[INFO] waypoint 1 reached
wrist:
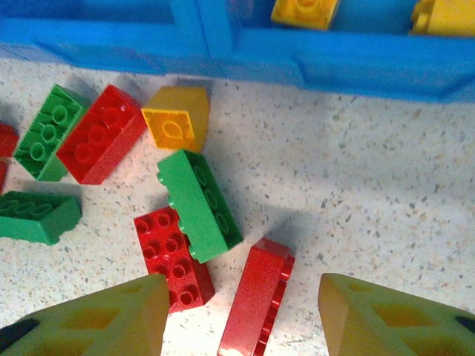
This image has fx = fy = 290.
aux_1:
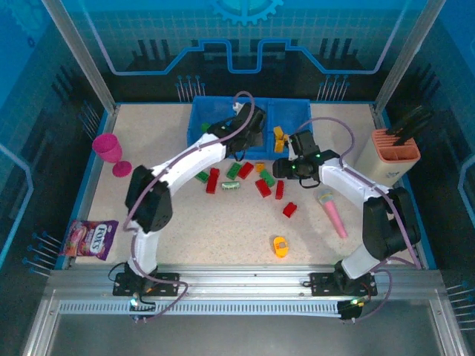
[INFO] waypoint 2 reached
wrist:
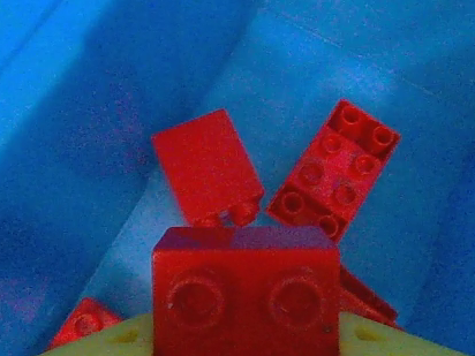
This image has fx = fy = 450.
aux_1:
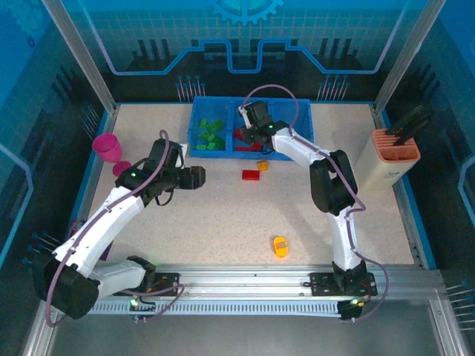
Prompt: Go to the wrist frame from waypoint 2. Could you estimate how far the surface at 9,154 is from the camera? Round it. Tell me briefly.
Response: Approximately 9cm.

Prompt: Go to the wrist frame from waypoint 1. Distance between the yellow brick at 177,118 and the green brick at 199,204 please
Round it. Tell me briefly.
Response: approx 6cm

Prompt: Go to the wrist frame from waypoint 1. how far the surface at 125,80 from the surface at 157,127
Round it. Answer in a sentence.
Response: I'd say 6cm.

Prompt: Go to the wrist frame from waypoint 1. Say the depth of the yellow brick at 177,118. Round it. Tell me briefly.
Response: Depth: 18cm.

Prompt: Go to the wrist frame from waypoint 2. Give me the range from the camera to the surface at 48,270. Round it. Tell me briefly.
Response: 14cm, roughly.

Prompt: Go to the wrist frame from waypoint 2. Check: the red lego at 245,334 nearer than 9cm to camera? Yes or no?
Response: Yes.

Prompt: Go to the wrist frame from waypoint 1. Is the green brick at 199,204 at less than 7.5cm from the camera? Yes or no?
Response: No.

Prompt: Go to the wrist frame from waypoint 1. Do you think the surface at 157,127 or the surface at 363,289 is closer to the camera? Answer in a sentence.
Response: It's the surface at 363,289.

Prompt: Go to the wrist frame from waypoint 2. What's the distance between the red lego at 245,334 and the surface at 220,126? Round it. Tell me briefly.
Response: Estimated: 11cm.

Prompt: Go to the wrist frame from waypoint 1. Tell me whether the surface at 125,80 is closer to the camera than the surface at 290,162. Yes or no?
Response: No.

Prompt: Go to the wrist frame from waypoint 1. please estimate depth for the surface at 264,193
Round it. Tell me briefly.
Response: 18cm, roughly.

